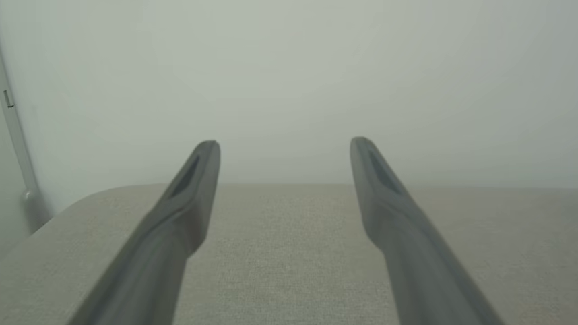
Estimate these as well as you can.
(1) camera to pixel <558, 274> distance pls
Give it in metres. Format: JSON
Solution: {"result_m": 0.334}
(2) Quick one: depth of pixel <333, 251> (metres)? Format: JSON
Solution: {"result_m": 0.377}
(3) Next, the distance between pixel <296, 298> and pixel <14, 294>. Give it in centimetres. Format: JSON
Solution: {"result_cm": 28.1}
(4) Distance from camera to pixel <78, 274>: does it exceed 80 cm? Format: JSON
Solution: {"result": false}
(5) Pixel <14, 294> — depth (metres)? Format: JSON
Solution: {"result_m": 0.345}
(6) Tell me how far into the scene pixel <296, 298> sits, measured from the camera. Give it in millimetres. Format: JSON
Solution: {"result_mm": 320}
